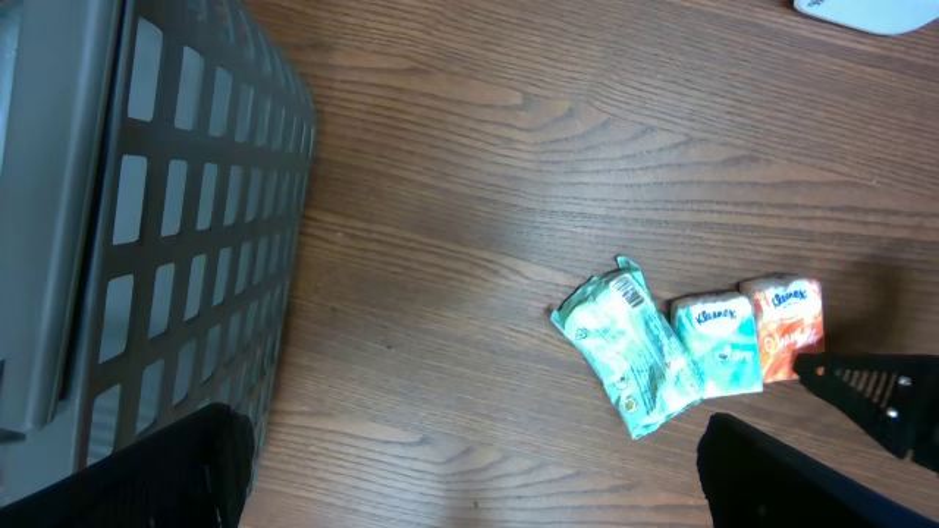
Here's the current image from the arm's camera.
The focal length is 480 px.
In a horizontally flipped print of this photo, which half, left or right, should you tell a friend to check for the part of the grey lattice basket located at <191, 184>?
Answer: Right
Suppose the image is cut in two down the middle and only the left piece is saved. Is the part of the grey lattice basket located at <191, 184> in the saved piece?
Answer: Yes
